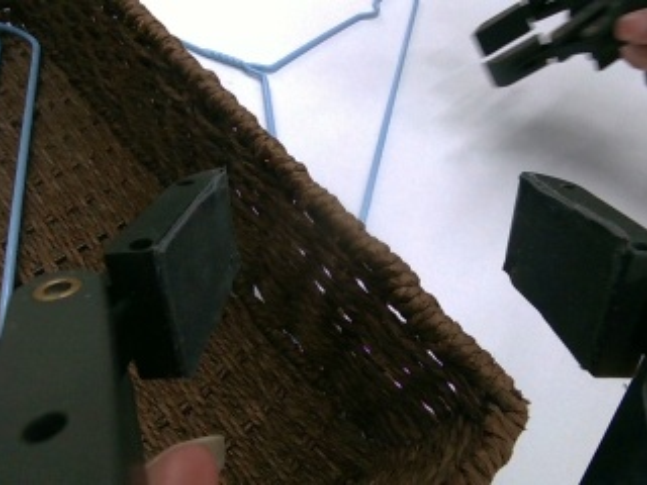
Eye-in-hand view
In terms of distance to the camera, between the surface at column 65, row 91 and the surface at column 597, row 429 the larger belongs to the surface at column 65, row 91.
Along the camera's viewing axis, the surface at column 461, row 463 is 0.105 meters out.
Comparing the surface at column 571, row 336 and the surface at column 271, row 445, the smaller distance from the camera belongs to the surface at column 571, row 336.
